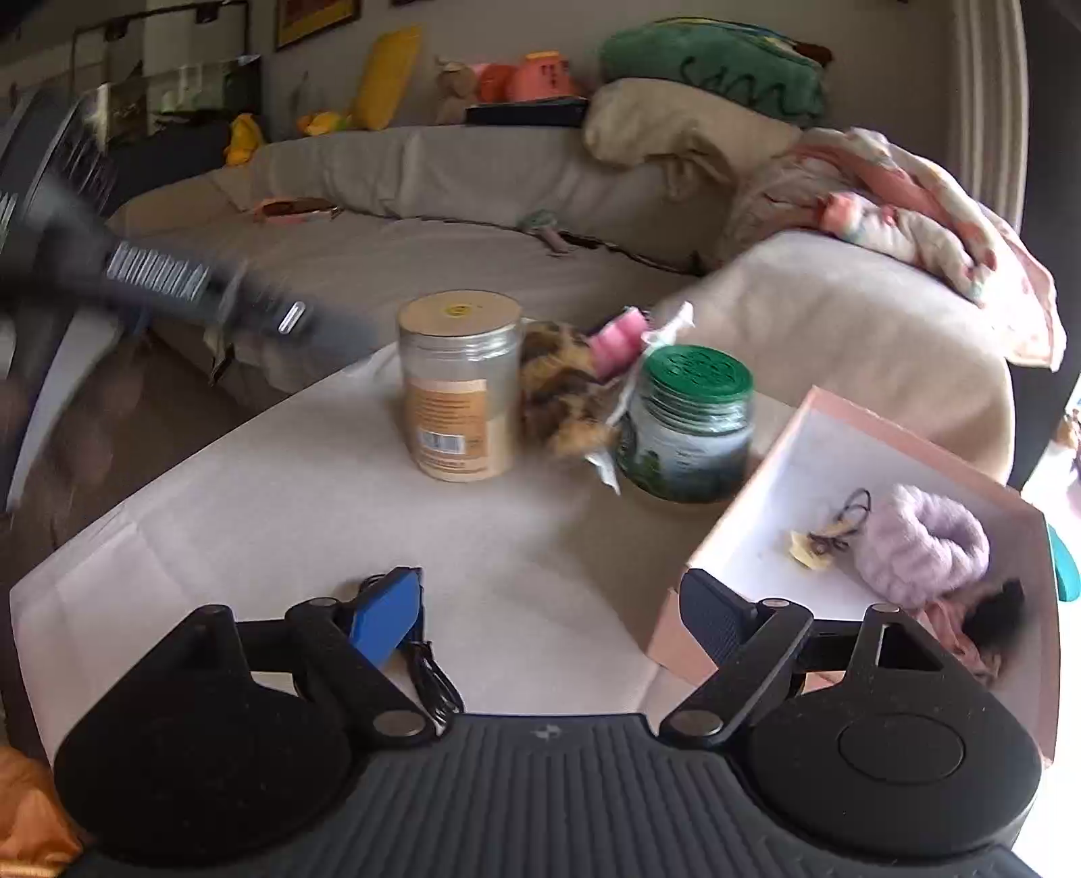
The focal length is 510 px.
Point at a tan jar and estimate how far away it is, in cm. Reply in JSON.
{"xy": [459, 385], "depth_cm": 26.6}
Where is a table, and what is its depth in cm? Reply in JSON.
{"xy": [284, 500], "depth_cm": 28.9}
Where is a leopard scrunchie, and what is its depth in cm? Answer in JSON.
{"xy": [557, 398], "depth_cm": 26.3}
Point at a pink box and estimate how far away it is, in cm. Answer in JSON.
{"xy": [743, 503], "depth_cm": 21.5}
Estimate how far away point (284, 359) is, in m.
0.818
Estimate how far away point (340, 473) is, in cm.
31.1
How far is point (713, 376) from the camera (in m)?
0.266
